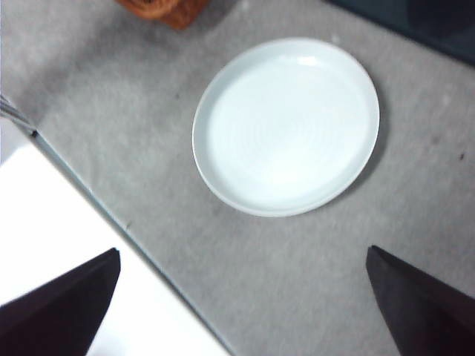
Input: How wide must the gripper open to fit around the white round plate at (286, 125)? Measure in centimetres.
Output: ~18.4 centimetres
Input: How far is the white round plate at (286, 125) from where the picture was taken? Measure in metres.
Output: ~0.343 metres
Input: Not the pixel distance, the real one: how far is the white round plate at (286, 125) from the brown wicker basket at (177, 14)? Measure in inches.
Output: ~7.6 inches
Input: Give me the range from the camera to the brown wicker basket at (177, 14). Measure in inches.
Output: ~15.7 inches
